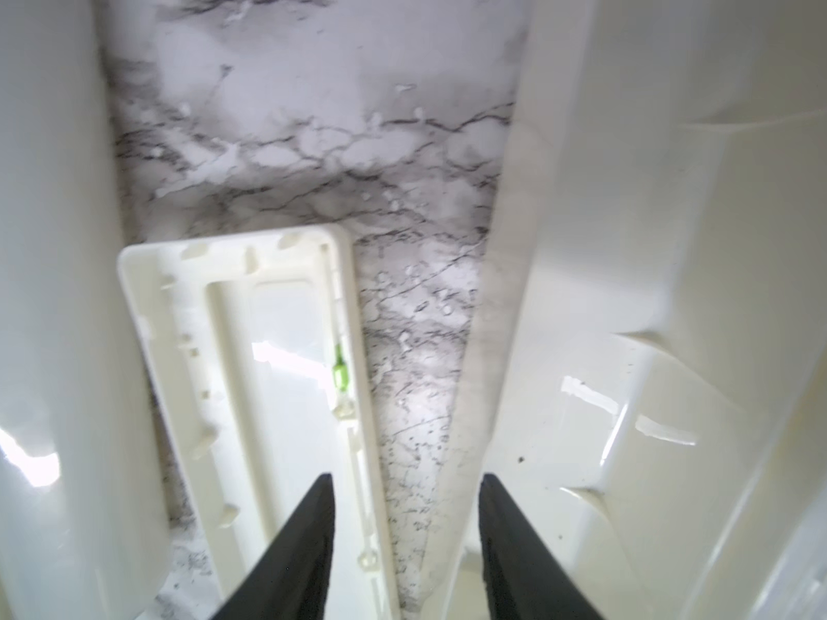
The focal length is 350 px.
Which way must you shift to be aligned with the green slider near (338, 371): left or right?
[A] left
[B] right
A

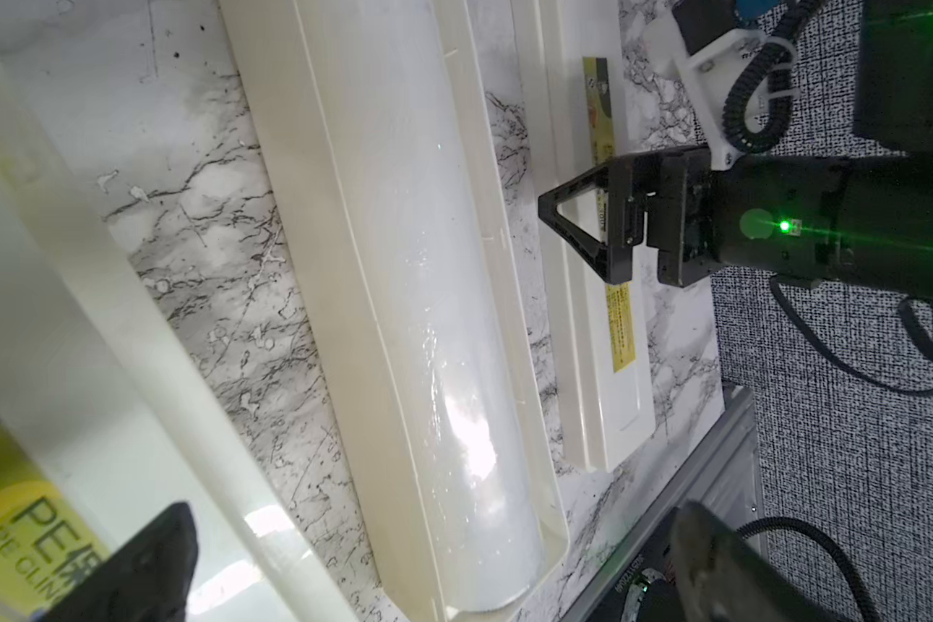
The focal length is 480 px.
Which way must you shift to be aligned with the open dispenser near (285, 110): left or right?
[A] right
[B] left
B

